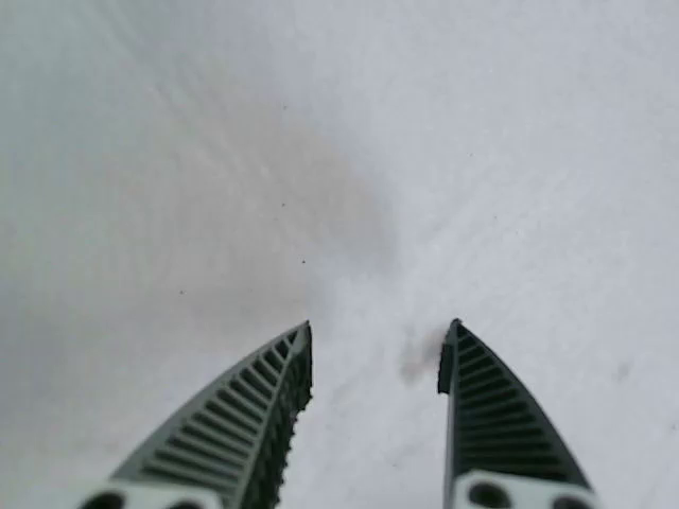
In camera coordinates, the point at (394,442) has a depth of 15 cm.
The z-distance from the camera to the point at (124,295) is 14 cm.
From where the picture was taken, the point at (597,363) is about 17 cm away.
The distance from the camera to the point at (370,22) is 16 cm.
The z-distance from the camera to the point at (649,295) is 18 cm.
